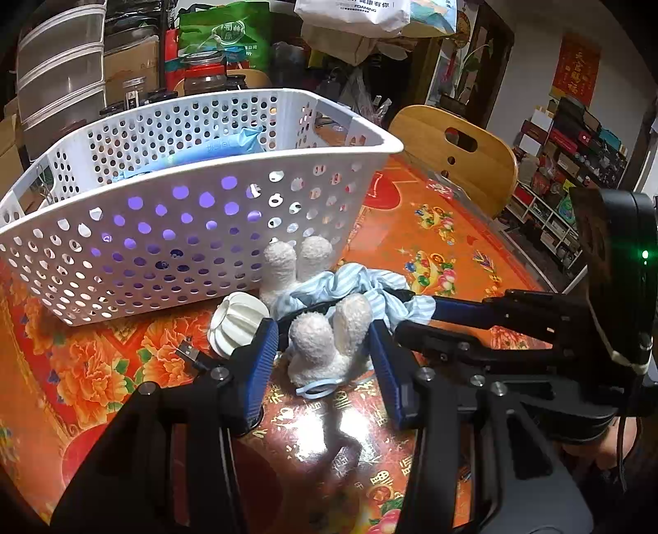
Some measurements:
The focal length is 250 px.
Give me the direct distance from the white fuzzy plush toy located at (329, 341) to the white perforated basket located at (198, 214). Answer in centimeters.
9.1
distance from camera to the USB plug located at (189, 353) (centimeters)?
13.2
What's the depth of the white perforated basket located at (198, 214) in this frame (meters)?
0.113
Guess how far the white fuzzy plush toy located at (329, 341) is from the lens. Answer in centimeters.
12.1
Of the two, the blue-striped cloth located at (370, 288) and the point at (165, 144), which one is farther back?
point at (165, 144)
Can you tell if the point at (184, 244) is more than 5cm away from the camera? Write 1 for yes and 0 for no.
1
